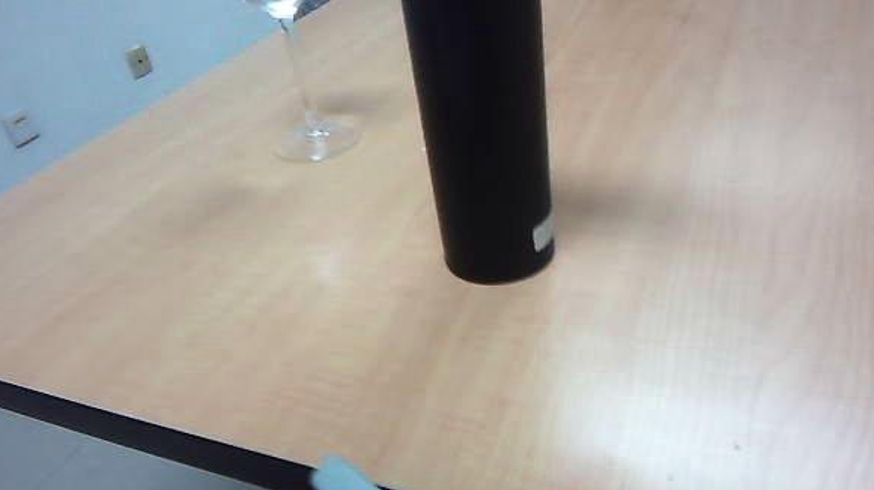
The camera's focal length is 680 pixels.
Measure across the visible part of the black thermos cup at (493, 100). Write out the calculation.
True size ≈ 5.9 cm
Opposite edges: (420, 108), (544, 95)
Size in the image = √((544 − 420)² + (108 − 95)²) = 125 px
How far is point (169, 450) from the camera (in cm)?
32.6
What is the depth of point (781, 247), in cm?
34.8
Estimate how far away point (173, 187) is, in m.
0.533
